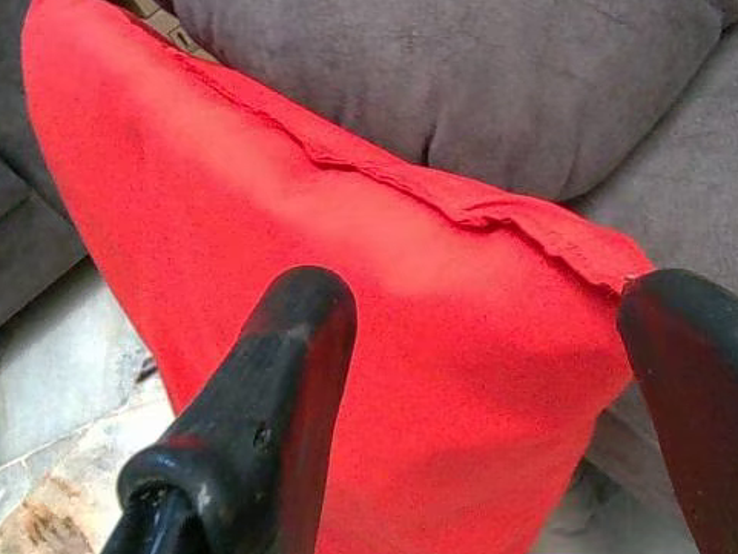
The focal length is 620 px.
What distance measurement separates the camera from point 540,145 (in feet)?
0.736

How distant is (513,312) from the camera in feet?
0.465

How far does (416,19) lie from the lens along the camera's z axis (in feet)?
0.686

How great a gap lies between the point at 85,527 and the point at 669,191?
78.8 cm

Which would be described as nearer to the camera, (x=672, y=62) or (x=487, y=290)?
(x=487, y=290)

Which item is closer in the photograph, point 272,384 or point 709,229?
point 272,384

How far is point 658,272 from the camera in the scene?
0.096 meters

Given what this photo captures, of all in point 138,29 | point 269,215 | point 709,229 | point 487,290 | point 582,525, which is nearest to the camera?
point 487,290

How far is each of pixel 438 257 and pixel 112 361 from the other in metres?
0.857

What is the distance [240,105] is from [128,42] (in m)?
0.088

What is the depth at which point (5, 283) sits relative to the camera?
0.875 m

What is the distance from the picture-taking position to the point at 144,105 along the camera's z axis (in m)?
0.238

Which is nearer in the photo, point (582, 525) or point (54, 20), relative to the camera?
point (54, 20)

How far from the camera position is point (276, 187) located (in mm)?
191

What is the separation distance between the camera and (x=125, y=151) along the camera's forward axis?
0.829 ft

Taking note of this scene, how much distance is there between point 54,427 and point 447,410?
0.868 metres

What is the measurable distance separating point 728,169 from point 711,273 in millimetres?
45

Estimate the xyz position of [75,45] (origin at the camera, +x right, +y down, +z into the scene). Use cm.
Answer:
(-13.5, -10.6, 28.4)

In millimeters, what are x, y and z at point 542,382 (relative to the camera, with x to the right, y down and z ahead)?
(42, 25, 149)

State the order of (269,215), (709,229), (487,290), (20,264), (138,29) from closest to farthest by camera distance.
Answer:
(487,290) → (269,215) → (709,229) → (138,29) → (20,264)

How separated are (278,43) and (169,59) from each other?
5.2cm

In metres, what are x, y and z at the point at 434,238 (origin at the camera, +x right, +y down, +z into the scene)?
(0.017, -0.010, 0.156)

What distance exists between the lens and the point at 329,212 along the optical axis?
178 mm
